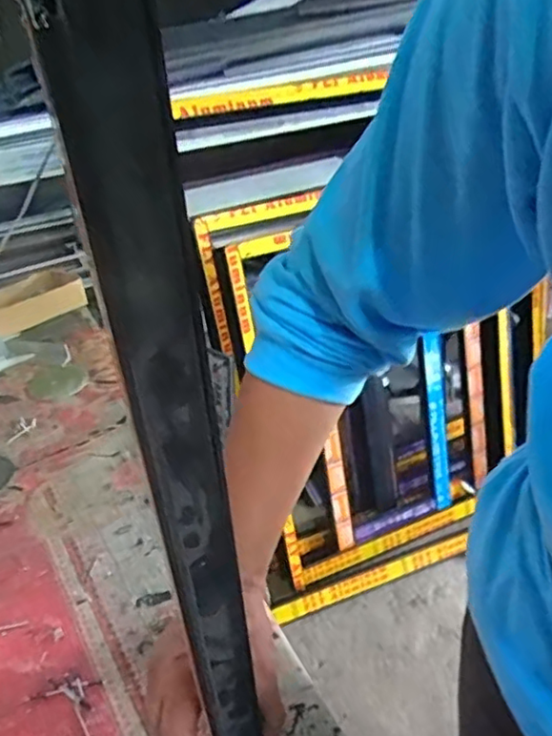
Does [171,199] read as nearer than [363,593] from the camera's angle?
Yes

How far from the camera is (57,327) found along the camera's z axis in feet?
3.474

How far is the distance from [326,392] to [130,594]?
30.1 centimetres

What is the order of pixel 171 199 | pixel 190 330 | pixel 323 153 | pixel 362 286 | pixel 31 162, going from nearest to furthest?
pixel 171 199 → pixel 190 330 → pixel 362 286 → pixel 31 162 → pixel 323 153

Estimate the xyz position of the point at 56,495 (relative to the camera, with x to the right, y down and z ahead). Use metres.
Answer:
(-0.258, 0.150, 0.706)

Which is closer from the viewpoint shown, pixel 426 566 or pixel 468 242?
pixel 468 242

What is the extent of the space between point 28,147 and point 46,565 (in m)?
0.967

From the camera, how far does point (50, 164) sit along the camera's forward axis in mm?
1318

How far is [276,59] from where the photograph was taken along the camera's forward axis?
4.678ft

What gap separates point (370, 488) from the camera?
166.6cm

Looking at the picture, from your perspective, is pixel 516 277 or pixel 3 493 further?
pixel 3 493

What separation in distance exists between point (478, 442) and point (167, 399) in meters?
1.570

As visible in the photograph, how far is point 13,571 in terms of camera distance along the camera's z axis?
0.605m

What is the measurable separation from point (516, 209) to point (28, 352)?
85.9cm

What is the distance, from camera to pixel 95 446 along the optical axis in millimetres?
775

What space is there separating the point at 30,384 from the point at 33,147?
61.5 centimetres

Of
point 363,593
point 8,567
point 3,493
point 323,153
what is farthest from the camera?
point 323,153

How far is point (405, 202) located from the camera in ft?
1.105

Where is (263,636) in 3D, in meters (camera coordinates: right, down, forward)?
(-0.009, 0.202, 0.445)

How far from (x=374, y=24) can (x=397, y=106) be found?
4.431 feet

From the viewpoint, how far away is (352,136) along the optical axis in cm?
184.5

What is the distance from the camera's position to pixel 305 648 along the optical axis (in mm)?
1352

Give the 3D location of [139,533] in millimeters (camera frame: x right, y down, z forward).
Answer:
(-146, 178, 643)
